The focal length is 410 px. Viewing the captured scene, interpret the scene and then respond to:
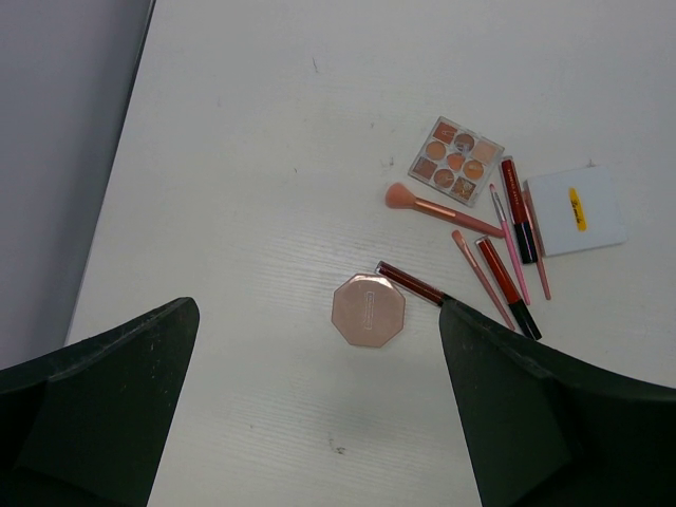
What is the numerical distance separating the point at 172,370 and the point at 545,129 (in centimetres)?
40.6

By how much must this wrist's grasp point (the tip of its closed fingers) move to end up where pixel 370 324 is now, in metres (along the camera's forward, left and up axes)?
(0.209, -0.037, -0.039)

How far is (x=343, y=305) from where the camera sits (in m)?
0.362

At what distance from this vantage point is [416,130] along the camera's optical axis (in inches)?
16.09

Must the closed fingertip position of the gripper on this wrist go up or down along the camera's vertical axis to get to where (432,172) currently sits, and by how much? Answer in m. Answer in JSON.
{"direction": "up", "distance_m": 0.101}

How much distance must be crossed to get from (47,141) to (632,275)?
1.814ft

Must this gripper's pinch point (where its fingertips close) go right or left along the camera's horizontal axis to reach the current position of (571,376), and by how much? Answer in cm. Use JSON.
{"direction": "right", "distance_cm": 5.1}

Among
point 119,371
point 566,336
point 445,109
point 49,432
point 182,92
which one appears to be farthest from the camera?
point 182,92

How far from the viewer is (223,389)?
387mm

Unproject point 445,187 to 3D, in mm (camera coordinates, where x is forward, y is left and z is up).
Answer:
(393, -106, 69)

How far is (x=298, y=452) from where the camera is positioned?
374 mm

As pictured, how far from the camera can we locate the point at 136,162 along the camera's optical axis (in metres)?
0.428

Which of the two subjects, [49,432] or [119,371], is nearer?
[49,432]

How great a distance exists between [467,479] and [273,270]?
0.841ft

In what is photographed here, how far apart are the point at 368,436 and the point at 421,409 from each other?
0.054m

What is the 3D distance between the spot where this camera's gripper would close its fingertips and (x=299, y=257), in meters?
0.253

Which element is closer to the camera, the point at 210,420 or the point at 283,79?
the point at 210,420

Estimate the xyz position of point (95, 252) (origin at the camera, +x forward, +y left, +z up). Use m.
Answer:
(0.418, 0.243, 0.007)

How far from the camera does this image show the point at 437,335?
14.92 inches

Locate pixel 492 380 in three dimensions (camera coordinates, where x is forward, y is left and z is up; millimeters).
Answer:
(102, -39, -30)

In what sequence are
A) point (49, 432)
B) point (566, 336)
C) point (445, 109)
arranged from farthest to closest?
point (445, 109)
point (566, 336)
point (49, 432)

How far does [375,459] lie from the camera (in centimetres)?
36.7

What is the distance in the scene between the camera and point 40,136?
37.1cm

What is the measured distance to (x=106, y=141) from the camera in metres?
0.443

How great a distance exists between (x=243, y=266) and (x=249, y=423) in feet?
0.481

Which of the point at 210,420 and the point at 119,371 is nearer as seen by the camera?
the point at 119,371

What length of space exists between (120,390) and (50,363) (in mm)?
17
